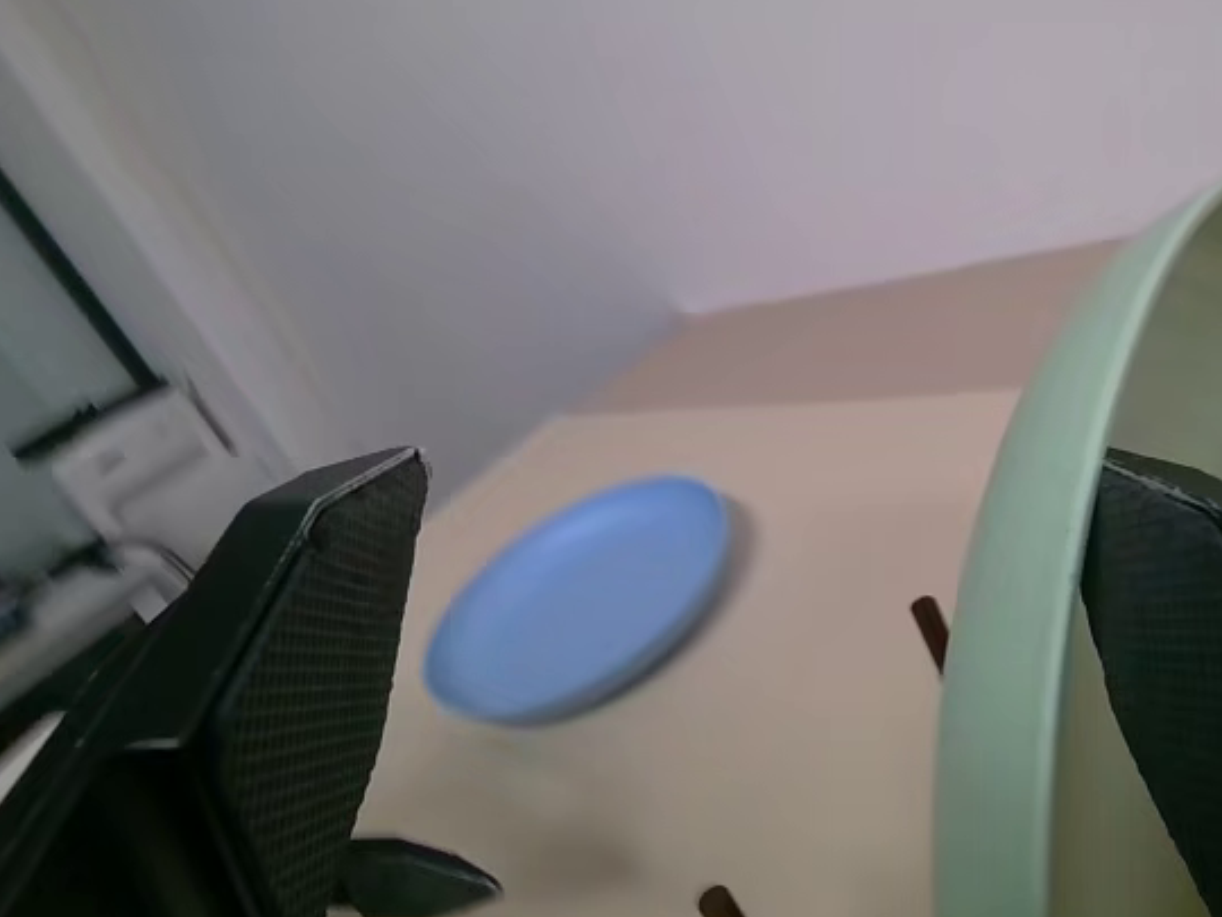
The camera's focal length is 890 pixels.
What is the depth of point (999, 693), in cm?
8.4
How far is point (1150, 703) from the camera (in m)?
0.08
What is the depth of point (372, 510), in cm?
8.5
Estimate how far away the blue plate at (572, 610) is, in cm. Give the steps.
Physical size ≈ 18.6 cm
Endpoints: (444, 703), (724, 503)
Apparent size = sqrt((724 - 444)^2 + (703 - 503)^2) = 344 px
Distance from the camera = focal length * physical size / apparent size = 890 * 18.6 / 344 = 48.1 cm
